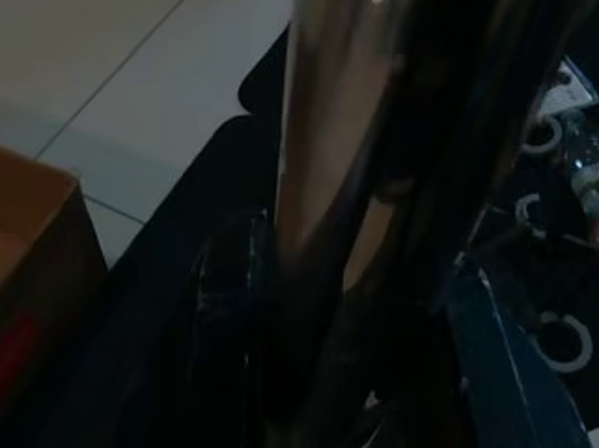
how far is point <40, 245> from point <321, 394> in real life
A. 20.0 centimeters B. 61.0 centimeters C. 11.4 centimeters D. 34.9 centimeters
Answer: B. 61.0 centimeters
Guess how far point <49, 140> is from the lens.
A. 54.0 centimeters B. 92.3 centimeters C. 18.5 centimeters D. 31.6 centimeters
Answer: B. 92.3 centimeters
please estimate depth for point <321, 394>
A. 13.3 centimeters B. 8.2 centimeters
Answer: B. 8.2 centimeters
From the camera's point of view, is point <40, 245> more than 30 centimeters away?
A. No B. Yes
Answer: B. Yes
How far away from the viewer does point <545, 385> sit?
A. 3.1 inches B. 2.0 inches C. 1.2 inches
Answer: A. 3.1 inches
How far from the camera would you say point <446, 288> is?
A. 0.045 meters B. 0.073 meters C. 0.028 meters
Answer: B. 0.073 meters
